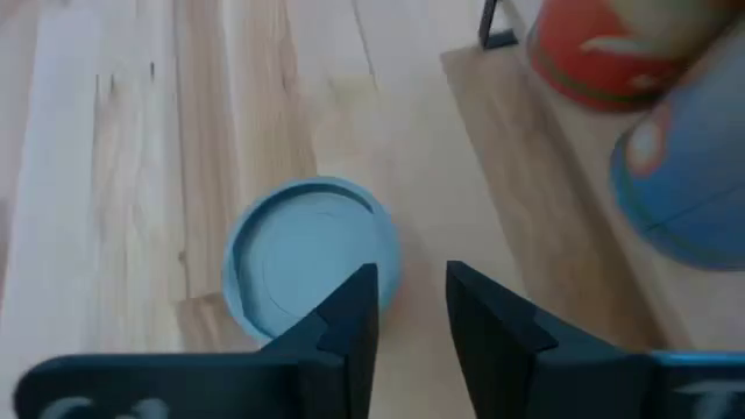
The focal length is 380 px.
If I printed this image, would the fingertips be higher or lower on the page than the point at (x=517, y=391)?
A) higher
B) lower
A
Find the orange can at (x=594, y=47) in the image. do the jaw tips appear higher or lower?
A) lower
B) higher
A
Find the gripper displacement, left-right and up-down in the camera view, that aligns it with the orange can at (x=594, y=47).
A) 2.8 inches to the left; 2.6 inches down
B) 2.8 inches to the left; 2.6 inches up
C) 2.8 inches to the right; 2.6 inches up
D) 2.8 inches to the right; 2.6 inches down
C
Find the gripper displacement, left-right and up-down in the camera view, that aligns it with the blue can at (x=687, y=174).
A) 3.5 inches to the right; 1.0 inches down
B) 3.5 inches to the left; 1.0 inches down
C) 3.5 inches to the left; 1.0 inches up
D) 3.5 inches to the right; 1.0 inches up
D
